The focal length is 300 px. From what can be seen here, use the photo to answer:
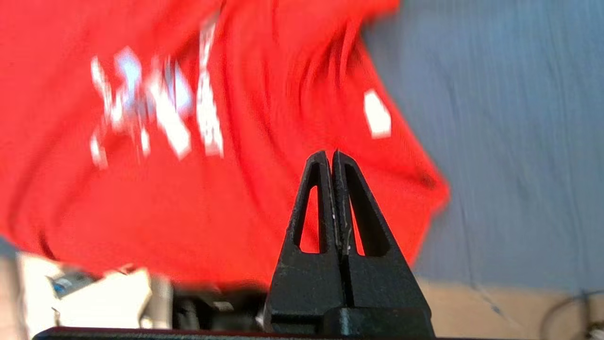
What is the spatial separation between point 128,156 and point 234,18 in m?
0.180

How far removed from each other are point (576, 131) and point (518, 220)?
7.5 centimetres

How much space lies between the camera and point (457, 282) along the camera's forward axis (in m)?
0.263

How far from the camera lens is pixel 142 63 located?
295 millimetres

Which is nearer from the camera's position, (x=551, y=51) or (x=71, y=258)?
(x=551, y=51)

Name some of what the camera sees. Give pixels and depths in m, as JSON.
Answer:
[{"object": "garment", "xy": [188, 189], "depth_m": 0.305}]

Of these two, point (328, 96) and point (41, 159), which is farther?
point (41, 159)

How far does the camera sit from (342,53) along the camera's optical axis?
245 mm

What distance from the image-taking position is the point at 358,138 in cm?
25.6

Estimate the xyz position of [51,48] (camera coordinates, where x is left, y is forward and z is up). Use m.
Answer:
(0.274, 0.330, 0.133)

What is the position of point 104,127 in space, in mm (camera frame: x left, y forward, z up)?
(210, 323, 46)

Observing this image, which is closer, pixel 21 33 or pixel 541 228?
pixel 541 228

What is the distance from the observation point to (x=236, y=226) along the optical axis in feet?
0.972

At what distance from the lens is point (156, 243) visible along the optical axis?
33.5 centimetres

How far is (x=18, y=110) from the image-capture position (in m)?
0.356

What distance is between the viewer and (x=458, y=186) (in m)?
0.246

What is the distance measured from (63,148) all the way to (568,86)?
0.482m

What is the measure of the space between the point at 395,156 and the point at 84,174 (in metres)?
0.335
